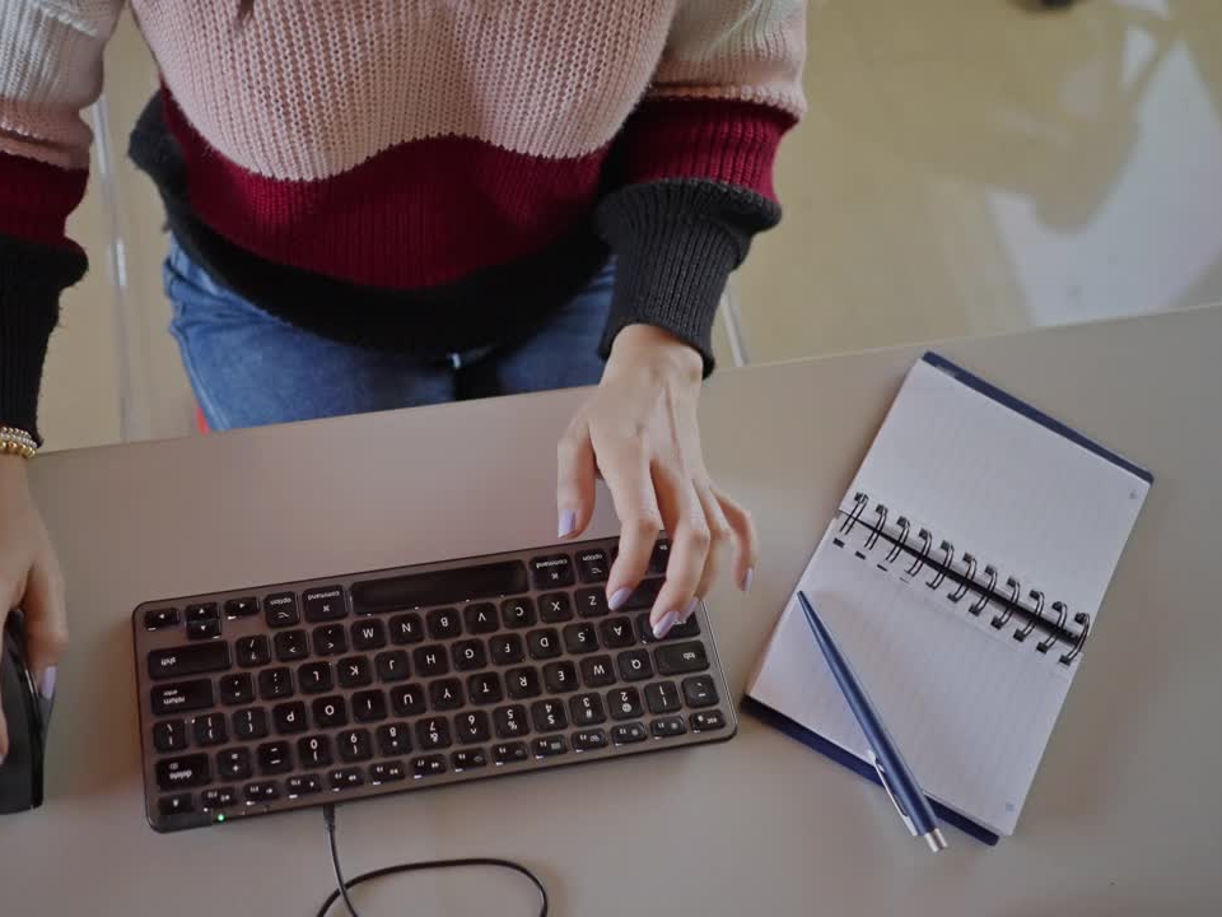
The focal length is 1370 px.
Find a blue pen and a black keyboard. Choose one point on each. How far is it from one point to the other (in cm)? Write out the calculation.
Blue pen: pixel (878, 739), depth ≈ 65.6 cm
Black keyboard: pixel (413, 680), depth ≈ 65.9 cm
Difference across the image ≈ 22.5 cm
Depth difference = 65.9 − 65.6 = 0.3 cm
Total distance = √(difference across the image² + depth difference²) = √(22.5² + 0.3²) = 22.5 cm
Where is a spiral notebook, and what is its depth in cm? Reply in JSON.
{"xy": [957, 592], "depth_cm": 70.9}
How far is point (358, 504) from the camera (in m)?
0.716
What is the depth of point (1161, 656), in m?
0.709
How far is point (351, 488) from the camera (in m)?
0.720
